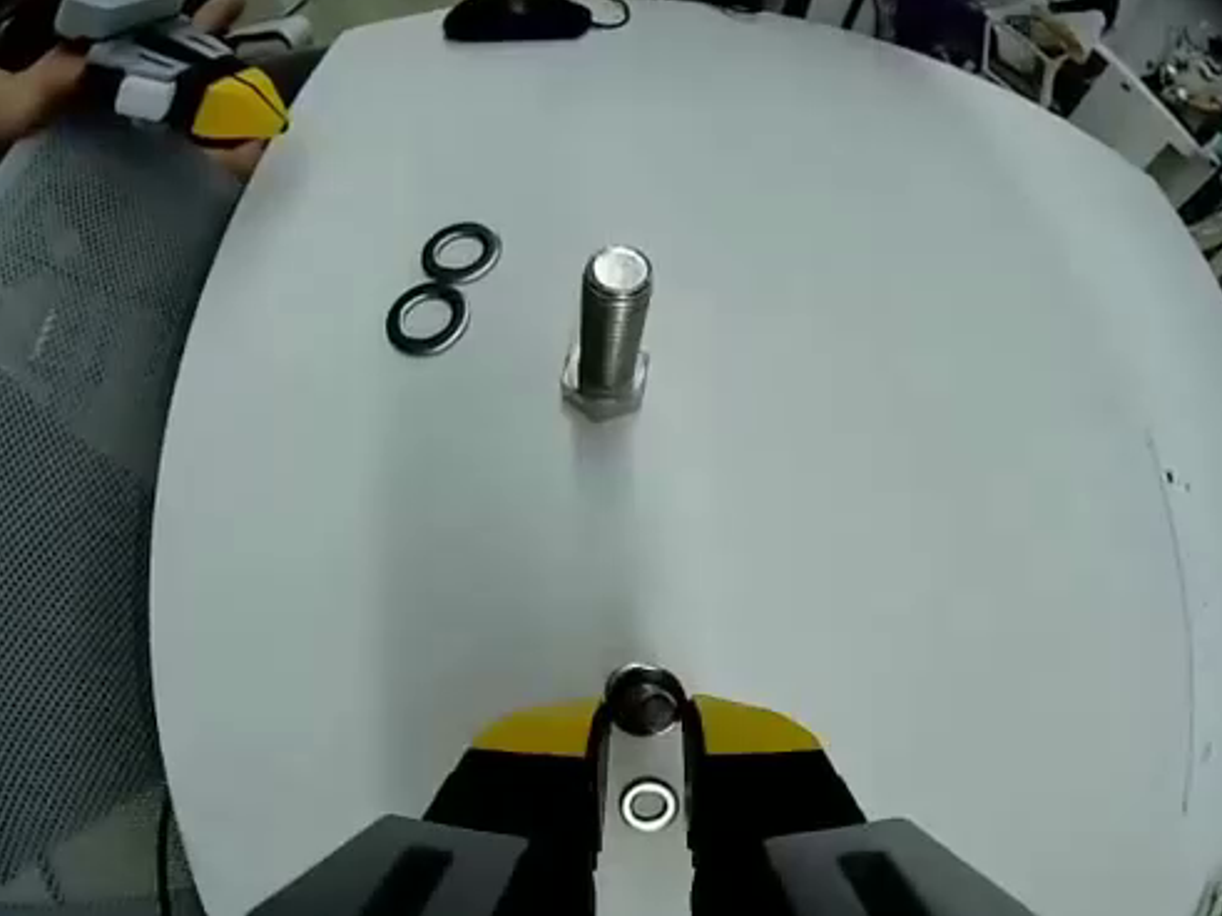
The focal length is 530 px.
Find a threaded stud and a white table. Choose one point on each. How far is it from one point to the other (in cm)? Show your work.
Threaded stud: pixel (613, 329), depth ≈ 14.6 cm
White table: pixel (917, 374), depth ≈ 21.1 cm
Gap in the image plane ≈ 13.8 cm
Depth gap = 21.1 - 14.6 = 6.5 cm
Straight-line distance = √(gap in the image plane² + depth gap²) = √(13.8² + 6.5²) = 15.3 cm
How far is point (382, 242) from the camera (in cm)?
21.2
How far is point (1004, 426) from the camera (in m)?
0.208
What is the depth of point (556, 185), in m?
0.230
